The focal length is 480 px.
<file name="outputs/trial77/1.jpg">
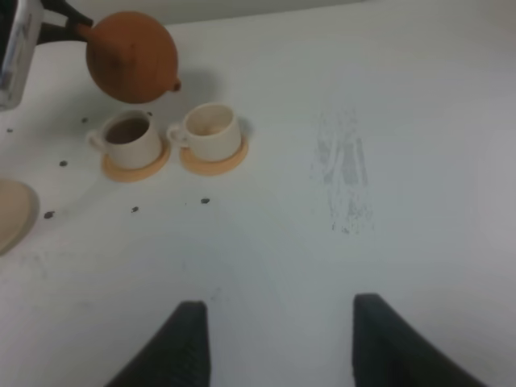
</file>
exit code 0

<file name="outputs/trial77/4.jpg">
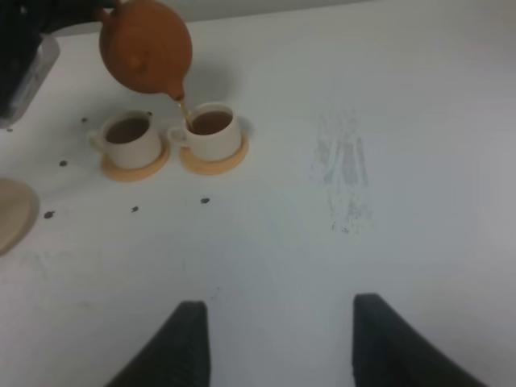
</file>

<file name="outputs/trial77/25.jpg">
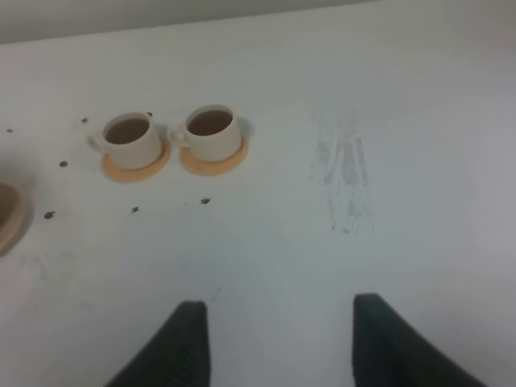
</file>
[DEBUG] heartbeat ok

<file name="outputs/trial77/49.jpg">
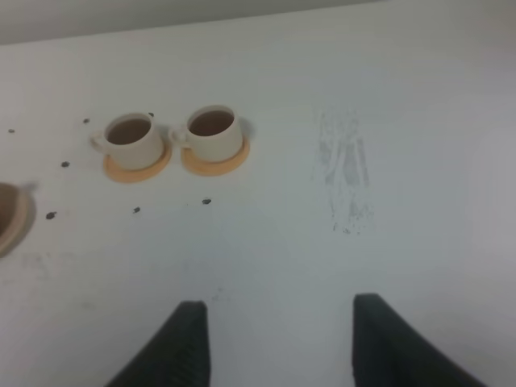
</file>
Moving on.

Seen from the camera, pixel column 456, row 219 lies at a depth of 42 cm.
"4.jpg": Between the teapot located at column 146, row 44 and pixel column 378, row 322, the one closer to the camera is pixel column 378, row 322.
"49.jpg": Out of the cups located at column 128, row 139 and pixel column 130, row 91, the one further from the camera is pixel column 130, row 91.
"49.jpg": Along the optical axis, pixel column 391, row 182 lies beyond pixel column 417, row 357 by 38 cm.
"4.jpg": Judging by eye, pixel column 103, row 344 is 39 cm from the camera.
